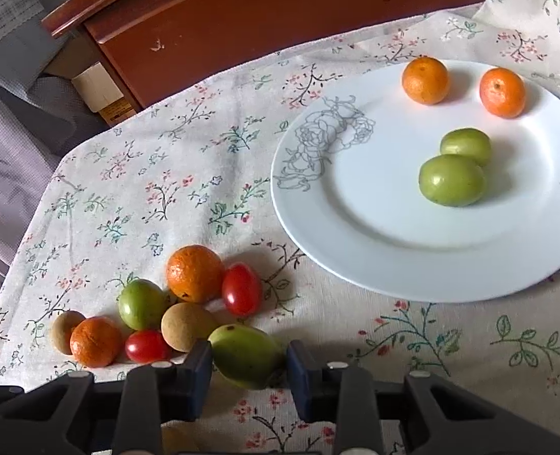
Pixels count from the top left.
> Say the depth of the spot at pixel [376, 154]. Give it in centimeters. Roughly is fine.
23
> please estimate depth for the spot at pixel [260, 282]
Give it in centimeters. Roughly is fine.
20
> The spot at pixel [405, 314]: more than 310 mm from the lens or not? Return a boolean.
false
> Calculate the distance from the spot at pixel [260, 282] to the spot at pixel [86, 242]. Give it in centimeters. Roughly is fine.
19
